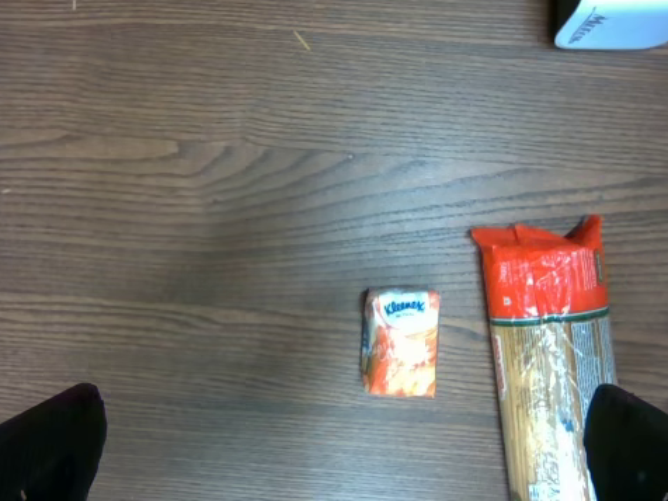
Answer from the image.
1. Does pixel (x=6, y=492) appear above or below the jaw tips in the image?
Pixel (x=6, y=492) appears below the jaw tips in the image.
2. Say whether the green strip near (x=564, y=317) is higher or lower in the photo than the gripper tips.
In the photo, the green strip near (x=564, y=317) appears higher than the gripper tips.
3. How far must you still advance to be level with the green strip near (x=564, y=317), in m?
Approx. 0.196 meters.
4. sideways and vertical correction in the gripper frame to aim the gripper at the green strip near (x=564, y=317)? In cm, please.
Move 16.0 centimeters to the right and 11.1 centimeters down.
